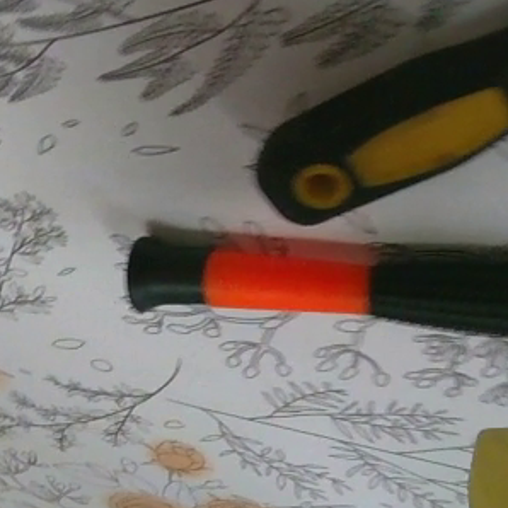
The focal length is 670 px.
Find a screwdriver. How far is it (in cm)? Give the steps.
Position in the image: (505, 292)
Endpoints: (439, 328), (444, 249)
Apparent size = √((444 − 439)² + (328 − 249)²) = 79 px
Actual size ≈ 1.5 cm
Depth = focal length × actual size ÷ apparent size = 670 × 1.5 ÷ 79 = 12.7 cm
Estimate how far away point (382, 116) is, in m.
0.09
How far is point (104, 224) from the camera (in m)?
0.15
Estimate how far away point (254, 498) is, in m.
0.22
